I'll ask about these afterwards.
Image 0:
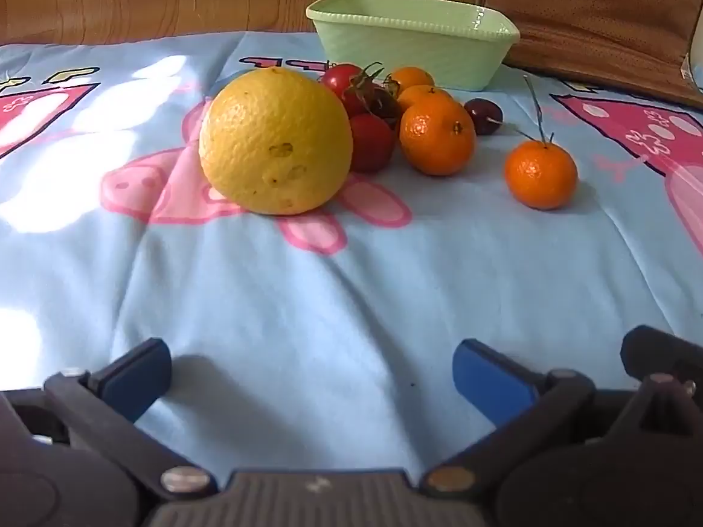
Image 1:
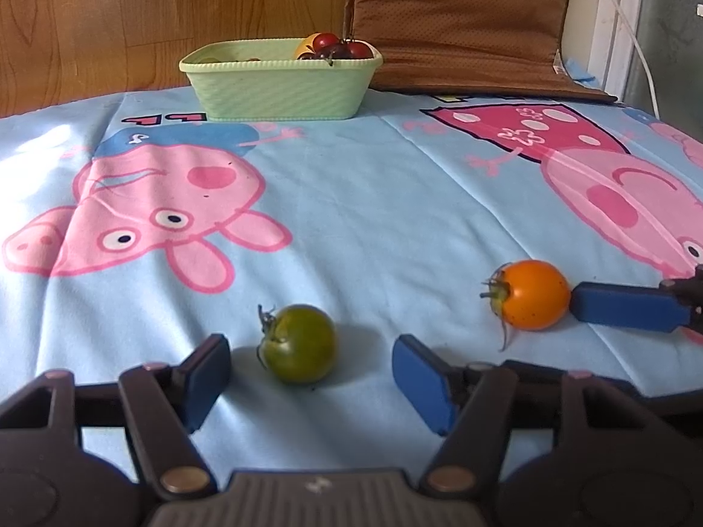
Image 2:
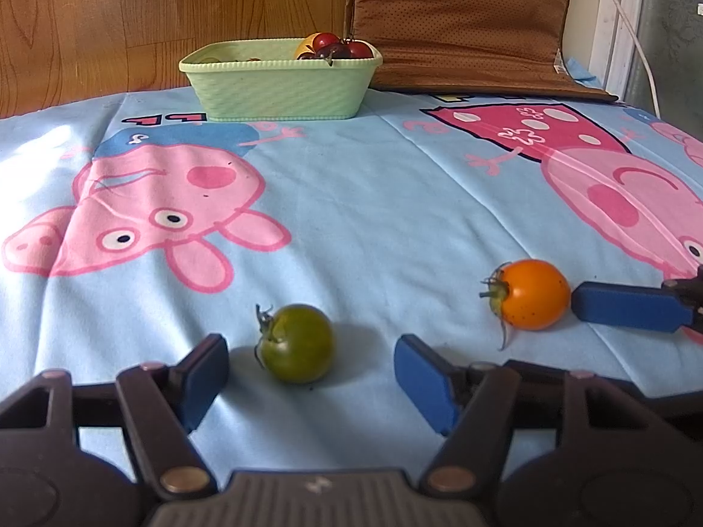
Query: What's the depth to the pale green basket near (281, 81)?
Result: 34.1cm.
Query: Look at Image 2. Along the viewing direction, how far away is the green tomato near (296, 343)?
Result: 14.4cm.
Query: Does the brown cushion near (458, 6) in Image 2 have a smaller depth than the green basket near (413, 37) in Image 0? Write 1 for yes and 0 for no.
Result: 0
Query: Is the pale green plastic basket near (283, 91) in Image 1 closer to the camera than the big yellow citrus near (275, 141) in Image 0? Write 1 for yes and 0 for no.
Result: 0
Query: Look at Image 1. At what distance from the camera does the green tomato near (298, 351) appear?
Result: 14.4cm.
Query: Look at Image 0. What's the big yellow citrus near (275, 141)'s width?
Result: 6.4cm.
